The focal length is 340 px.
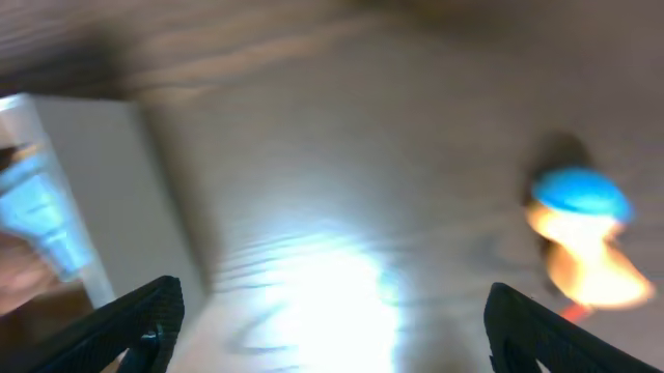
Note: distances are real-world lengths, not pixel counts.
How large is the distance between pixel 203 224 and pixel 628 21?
14.29 inches

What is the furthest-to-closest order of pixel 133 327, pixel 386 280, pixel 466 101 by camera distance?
pixel 386 280, pixel 466 101, pixel 133 327

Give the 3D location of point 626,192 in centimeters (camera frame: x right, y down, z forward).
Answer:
(23.7, 0.6, 26.6)

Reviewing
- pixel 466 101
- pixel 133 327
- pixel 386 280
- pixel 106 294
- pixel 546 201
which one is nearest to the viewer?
pixel 133 327

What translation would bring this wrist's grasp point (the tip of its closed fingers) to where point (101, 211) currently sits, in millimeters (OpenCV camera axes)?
(-144, -18, 117)

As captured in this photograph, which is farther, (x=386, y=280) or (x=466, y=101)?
(x=386, y=280)

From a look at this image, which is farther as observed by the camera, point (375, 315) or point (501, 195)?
point (375, 315)

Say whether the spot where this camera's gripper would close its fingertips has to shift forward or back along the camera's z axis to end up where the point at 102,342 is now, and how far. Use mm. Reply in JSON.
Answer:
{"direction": "back", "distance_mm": 33}

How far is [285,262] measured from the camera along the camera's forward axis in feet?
0.961

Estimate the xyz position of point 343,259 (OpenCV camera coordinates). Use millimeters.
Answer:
(13, 64, 289)

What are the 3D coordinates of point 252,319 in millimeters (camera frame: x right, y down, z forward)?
(-69, 122, 305)

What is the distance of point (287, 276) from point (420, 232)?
0.395ft

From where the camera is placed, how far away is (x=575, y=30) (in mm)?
246

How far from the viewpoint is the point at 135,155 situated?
26.1 cm

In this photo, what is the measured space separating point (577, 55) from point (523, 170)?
9.2 cm

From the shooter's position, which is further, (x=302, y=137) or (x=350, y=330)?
(x=350, y=330)

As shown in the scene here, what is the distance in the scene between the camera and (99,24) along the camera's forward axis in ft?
0.863

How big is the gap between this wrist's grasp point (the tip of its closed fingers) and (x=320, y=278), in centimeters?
20.5

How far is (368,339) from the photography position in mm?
302

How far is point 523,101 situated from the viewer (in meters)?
0.257

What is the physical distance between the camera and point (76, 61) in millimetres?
270

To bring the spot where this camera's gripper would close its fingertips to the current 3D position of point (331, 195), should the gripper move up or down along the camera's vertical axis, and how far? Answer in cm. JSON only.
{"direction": "up", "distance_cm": 2.6}

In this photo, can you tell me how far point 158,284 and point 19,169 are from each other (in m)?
0.202

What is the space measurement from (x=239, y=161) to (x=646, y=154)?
1.057ft

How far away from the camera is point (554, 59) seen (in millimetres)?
250

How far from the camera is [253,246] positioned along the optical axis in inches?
11.48

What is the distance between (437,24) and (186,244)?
0.272 m
